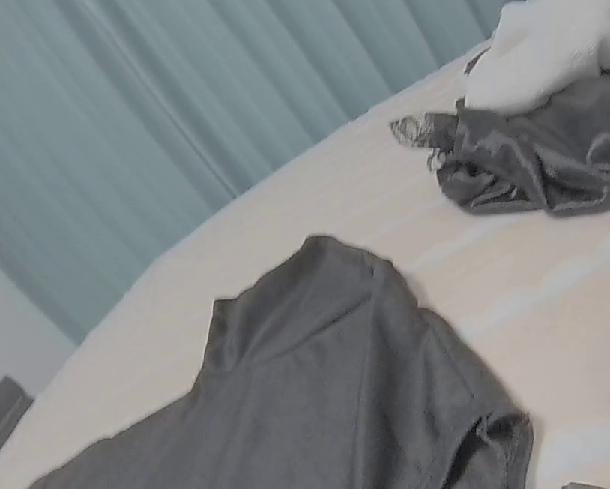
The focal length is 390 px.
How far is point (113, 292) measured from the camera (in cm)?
218.8

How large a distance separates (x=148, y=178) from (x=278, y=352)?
5.728 feet

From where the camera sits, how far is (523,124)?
0.213 metres

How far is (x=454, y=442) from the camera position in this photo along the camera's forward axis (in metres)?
0.109

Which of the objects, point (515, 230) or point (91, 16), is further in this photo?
point (91, 16)

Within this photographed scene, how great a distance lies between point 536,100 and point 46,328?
9.545ft

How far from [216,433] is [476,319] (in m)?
0.169

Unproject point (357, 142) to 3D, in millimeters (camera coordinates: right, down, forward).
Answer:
(100, -202, 761)

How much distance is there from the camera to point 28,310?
88.63 inches

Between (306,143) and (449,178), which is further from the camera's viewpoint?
(306,143)

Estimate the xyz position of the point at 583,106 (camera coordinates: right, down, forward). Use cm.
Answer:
(15.1, -8.3, 17.9)

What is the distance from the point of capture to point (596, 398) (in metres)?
0.097

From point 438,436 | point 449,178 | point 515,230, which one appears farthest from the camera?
point 449,178

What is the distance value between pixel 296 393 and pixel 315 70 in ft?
4.799

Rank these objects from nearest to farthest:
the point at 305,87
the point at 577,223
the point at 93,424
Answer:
1. the point at 577,223
2. the point at 93,424
3. the point at 305,87

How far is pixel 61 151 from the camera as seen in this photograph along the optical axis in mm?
1826

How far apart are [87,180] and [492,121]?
6.727 feet

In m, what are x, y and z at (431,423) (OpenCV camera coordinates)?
(0.045, 0.065, 0.127)

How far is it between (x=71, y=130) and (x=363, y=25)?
1.403 m

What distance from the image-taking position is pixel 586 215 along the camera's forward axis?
16.8 centimetres

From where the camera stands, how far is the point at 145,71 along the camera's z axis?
1581 mm

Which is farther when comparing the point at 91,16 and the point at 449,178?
the point at 91,16

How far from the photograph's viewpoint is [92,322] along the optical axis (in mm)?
2354
